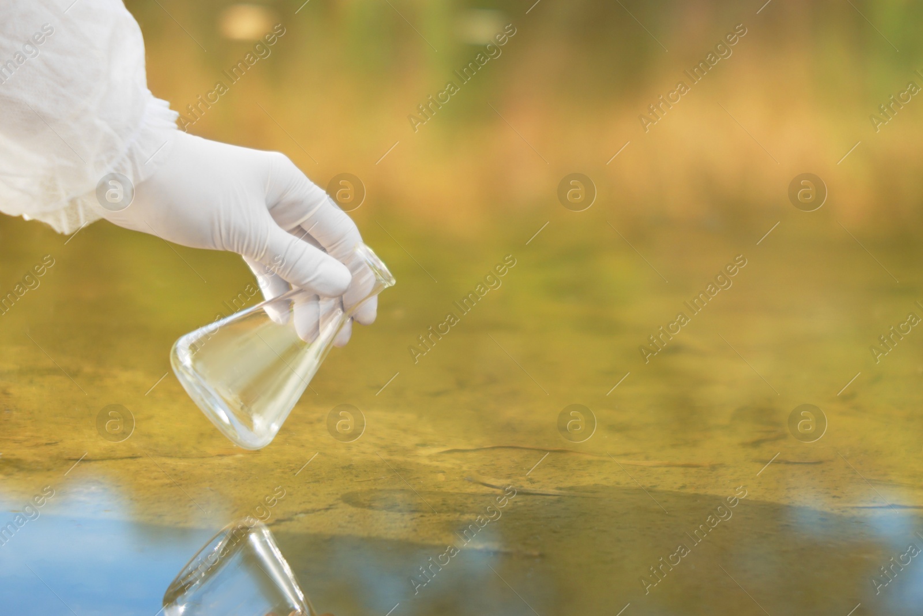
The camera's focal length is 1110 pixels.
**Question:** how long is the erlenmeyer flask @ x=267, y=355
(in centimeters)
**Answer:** about 13.8 centimeters

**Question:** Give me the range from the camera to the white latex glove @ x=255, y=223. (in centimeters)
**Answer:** about 66.5 centimeters

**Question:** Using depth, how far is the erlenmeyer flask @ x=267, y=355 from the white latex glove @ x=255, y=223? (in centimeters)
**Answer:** about 7.9 centimeters

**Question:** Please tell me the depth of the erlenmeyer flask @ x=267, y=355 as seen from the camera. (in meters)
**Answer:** about 0.657 meters

